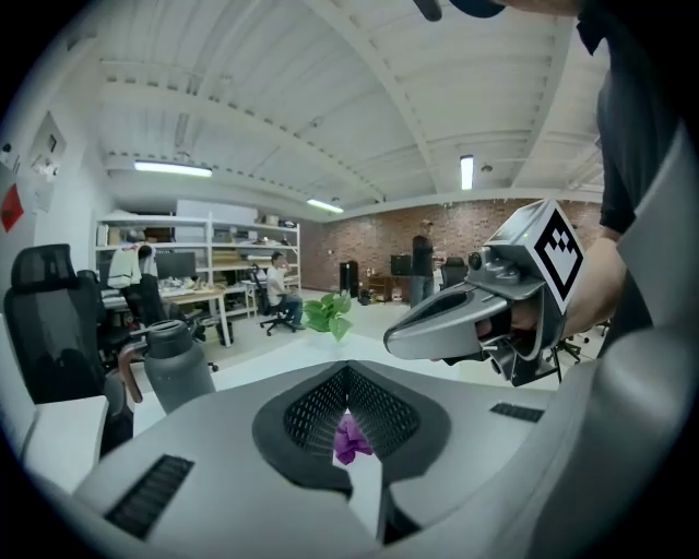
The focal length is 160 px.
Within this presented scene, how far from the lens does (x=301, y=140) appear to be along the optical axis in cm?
207.6

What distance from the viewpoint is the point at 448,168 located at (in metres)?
2.62

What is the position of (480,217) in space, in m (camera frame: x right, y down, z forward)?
(3.047, -1.351, 3.087)

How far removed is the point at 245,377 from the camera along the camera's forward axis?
0.41 metres

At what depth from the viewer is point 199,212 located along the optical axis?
9.679 feet

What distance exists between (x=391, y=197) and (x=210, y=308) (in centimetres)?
505.7

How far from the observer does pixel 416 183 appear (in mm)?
3487

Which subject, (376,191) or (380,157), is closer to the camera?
(380,157)

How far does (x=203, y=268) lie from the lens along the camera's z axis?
235.1cm

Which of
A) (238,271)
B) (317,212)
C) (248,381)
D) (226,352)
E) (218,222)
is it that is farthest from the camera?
(317,212)

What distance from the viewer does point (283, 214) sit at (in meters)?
4.46

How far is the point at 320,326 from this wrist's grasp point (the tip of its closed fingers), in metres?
0.48

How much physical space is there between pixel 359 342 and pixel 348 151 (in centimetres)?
302.2

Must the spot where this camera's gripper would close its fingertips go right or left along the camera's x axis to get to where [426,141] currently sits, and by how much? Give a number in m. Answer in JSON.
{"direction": "right", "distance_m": 1.201}

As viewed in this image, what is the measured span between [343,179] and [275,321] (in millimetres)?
3080

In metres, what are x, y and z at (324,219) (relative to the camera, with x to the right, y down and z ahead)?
(-0.750, -1.896, 5.348)

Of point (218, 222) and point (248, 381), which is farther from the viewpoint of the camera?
point (218, 222)

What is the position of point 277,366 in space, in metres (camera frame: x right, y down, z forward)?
(-0.227, 0.295, 0.479)

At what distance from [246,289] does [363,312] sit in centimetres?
242.7

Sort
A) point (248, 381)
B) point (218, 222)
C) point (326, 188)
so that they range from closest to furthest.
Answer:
point (248, 381) → point (218, 222) → point (326, 188)

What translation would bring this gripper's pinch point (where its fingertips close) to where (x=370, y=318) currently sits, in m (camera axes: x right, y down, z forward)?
(0.449, 0.763, 3.036)

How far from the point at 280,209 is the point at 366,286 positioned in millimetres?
3210

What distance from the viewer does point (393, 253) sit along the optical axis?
430.4 centimetres

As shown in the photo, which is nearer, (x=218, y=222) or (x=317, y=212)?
(x=218, y=222)

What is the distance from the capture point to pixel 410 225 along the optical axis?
4.03 metres

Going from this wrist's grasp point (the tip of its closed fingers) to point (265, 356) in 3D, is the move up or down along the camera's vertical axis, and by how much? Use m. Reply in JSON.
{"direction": "down", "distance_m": 0.238}

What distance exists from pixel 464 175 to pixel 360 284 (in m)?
3.67
